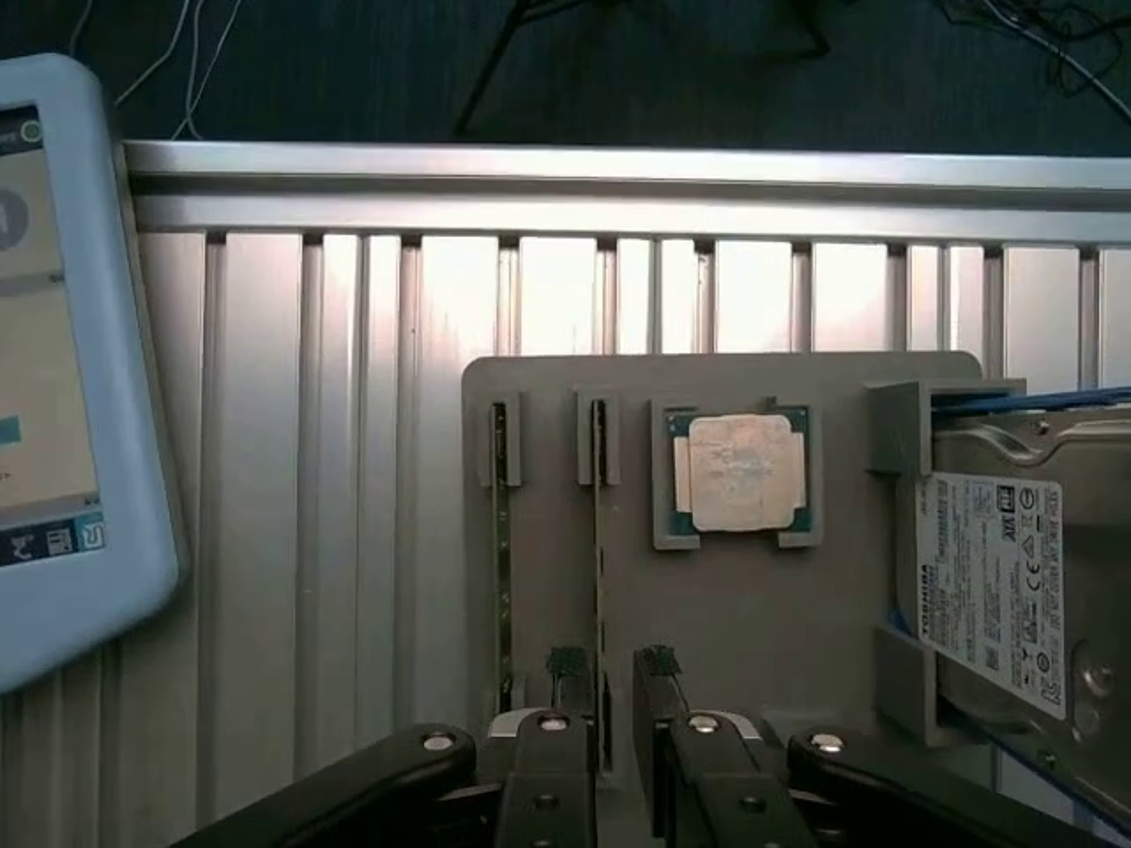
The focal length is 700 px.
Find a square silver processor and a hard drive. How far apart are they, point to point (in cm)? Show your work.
Square silver processor: pixel (732, 474), depth ≈ 26.0 cm
Hard drive: pixel (1008, 583), depth ≈ 19.9 cm
Offset in the image plane ≈ 7.1 cm
Depth offset = 26.0 - 19.9 = 6.1 cm
Total distance = √(offset in the image plane² + depth offset²) = √(7.1² + 6.1²) = 9.4 cm
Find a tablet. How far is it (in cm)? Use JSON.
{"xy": [73, 352], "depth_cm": 24.9}
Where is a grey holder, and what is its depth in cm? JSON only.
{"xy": [796, 619], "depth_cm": 27.3}
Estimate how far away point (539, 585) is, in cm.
27.3
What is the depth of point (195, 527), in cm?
27.9
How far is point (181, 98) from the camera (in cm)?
112.1
